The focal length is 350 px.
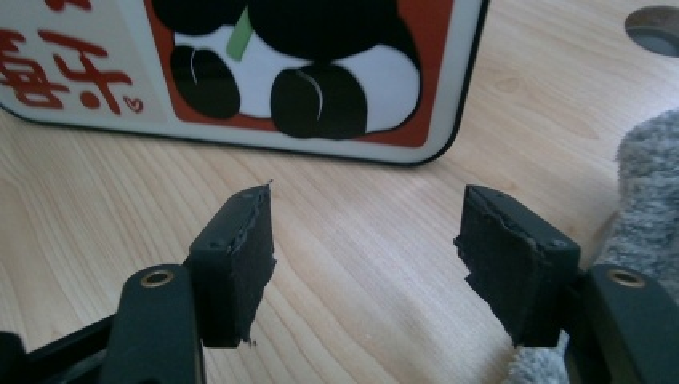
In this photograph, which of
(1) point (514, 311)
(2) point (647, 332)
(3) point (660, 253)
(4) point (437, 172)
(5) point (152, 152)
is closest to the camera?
(2) point (647, 332)

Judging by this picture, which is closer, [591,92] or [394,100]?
[394,100]

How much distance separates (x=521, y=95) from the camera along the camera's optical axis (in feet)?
0.688

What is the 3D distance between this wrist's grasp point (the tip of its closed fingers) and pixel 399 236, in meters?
0.069

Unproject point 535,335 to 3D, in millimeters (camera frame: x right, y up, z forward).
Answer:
(42, -30, 73)

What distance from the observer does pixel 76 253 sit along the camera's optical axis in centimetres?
19.2

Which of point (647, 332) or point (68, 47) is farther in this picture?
point (68, 47)

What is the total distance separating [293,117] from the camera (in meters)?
0.180

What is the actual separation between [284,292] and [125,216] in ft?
0.351

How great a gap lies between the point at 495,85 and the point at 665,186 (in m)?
0.113

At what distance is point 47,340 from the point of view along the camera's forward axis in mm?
171

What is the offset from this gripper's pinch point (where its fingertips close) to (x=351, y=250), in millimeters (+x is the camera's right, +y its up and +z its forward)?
(-2, -21, 63)

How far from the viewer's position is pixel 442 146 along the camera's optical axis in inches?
6.78

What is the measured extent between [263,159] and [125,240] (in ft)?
0.291

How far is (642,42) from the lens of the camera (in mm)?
219

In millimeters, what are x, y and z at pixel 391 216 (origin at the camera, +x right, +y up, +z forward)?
(28, -13, 182)

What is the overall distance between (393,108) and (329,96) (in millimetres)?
31

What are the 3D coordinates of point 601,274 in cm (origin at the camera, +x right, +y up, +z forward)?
(4.9, -1.5, 6.4)

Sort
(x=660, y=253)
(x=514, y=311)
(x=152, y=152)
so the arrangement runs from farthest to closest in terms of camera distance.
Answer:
(x=152, y=152) > (x=660, y=253) > (x=514, y=311)

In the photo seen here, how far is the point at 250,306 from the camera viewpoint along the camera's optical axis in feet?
0.253

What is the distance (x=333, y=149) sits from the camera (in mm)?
189

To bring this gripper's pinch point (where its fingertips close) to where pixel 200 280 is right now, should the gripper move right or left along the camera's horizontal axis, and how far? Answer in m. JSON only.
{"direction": "left", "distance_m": 0.035}

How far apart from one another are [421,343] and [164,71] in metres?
0.187

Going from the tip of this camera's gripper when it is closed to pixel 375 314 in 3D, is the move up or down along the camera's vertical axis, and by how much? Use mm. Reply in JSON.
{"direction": "down", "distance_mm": 48}

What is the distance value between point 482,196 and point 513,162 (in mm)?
120

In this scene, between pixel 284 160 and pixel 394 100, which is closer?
pixel 394 100

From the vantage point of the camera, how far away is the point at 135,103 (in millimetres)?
209
